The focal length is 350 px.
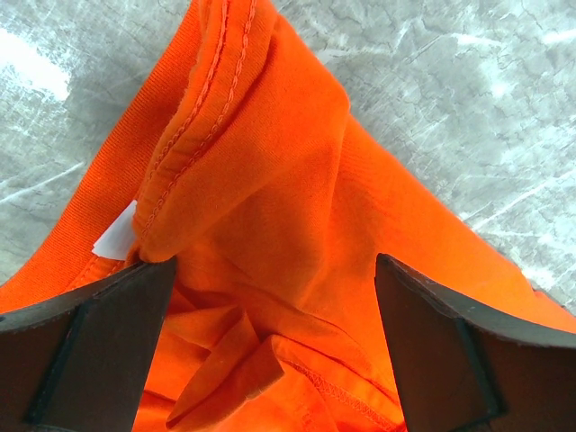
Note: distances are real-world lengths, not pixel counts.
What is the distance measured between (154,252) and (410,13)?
0.426 ft

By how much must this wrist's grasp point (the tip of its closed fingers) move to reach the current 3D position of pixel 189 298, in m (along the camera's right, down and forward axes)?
(-0.037, 0.018, 0.008)

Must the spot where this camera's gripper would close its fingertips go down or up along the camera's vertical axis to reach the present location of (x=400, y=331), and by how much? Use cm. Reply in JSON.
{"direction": "down", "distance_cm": 1.9}

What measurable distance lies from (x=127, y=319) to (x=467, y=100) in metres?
0.161

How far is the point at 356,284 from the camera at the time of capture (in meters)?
0.177

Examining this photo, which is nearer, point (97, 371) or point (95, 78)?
point (97, 371)

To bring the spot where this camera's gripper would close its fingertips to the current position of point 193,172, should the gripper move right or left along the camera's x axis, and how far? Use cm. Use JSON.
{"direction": "left", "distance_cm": 2.5}

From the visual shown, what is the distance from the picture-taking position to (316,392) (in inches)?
7.82

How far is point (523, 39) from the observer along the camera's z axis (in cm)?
14.8

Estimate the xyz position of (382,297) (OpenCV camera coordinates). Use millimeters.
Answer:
(37, 30, 135)

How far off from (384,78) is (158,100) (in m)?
0.087

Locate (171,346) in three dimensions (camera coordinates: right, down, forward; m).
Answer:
(-0.054, 0.060, 0.164)

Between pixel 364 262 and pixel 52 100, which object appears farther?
pixel 364 262

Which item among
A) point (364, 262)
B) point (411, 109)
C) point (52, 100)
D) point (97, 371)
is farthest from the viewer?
point (364, 262)

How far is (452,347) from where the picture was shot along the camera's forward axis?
0.079 m

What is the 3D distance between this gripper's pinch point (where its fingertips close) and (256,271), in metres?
0.010

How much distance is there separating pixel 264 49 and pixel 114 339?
0.098 meters

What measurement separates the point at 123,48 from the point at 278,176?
66mm

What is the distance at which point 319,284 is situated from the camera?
16.9 cm

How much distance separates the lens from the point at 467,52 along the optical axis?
5.67 inches

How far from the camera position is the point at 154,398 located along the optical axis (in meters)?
0.176

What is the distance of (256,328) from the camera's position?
17.3 cm

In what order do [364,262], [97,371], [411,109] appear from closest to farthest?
[97,371] < [411,109] < [364,262]

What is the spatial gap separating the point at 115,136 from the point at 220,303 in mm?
84

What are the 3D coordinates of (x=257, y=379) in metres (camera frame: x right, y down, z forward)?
(-0.012, 0.069, 0.150)

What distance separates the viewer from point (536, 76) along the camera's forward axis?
0.519 ft

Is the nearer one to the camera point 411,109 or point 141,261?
point 141,261
